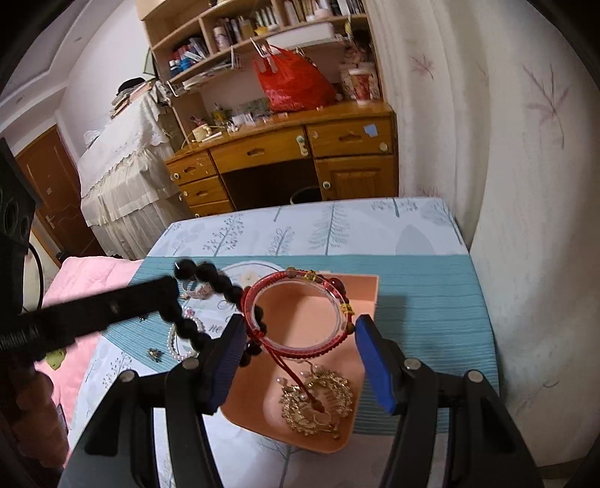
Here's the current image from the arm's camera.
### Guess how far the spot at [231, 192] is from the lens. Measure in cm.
117.0 centimeters

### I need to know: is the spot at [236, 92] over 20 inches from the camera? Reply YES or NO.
YES

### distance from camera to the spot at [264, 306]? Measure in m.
0.263 meters

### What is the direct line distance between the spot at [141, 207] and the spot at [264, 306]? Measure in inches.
56.4 inches

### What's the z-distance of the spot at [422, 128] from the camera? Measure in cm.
42.3 centimeters

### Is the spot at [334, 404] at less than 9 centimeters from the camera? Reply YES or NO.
NO

